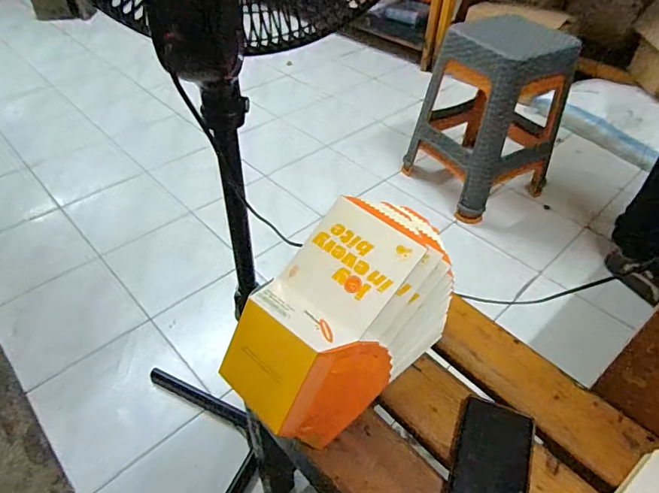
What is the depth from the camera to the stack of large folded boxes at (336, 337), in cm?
46.7
